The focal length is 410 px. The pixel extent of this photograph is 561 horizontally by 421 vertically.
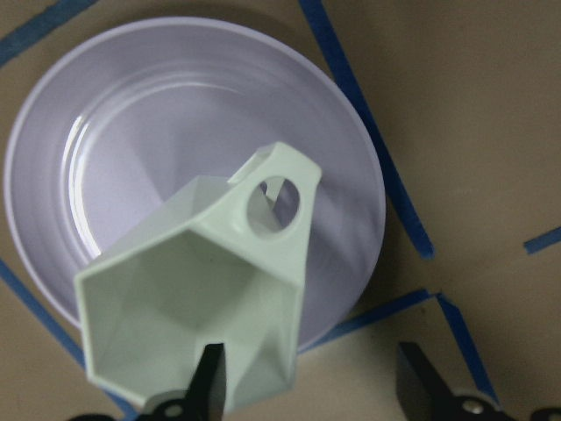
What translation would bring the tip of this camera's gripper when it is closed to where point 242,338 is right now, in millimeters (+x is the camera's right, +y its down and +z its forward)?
(-31, 1, 26)

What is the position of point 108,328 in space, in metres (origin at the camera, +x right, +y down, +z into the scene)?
(-0.069, 0.047, 0.159)

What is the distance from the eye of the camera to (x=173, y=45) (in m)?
0.20

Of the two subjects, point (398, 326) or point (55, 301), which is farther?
point (398, 326)

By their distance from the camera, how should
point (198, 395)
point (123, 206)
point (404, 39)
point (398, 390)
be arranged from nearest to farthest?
point (198, 395)
point (398, 390)
point (404, 39)
point (123, 206)

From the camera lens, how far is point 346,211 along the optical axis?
234mm

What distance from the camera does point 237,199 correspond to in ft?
0.45

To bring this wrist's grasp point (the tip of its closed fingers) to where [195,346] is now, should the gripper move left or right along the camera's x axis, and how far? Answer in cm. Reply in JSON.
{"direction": "left", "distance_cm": 5.4}

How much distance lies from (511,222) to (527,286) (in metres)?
0.05

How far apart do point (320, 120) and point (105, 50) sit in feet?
0.37

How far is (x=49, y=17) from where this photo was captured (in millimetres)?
203

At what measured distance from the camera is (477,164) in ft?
0.76

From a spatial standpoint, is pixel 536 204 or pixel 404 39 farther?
pixel 536 204

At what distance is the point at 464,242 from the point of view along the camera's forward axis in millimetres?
250

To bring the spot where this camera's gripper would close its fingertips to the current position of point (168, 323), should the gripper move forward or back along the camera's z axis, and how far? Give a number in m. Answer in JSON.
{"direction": "forward", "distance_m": 0.029}

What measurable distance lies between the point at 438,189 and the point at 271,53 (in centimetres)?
12.2

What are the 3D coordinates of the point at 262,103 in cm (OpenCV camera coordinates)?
(-1.2, -5.7, 21.6)

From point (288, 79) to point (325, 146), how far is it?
0.04 meters

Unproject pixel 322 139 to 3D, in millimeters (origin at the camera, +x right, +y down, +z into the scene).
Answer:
(21, -38, 220)

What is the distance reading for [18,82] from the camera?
0.21 metres

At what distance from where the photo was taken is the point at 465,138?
8.93 inches

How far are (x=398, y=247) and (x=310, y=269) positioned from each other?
56 mm

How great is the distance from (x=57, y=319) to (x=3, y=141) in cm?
11.9

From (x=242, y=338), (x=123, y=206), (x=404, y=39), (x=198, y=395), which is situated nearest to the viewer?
(x=198, y=395)

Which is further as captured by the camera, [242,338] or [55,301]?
[55,301]

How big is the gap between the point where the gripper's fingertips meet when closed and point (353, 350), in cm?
13.1

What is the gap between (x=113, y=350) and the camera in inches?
6.31
